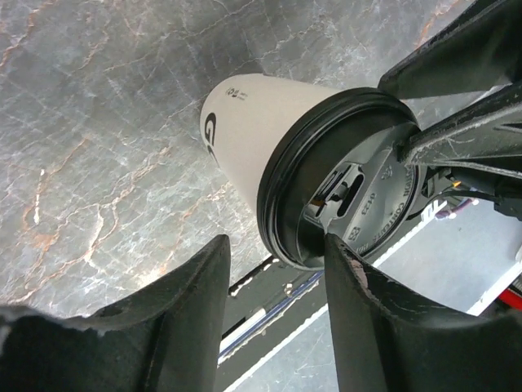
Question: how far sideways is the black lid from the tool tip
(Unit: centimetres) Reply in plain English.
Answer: About 2.5 cm right.

